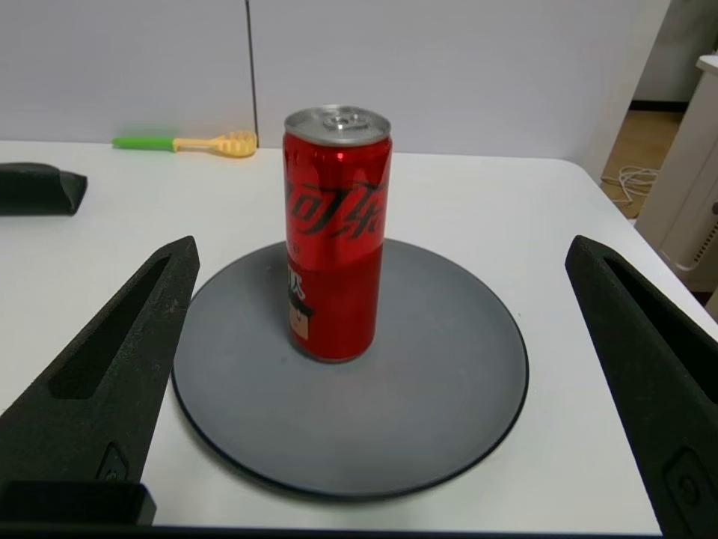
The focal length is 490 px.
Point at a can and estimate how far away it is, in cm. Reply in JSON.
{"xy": [336, 144], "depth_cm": 22.3}
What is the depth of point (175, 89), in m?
0.559
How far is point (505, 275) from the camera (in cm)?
41.1
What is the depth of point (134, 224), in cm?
45.9
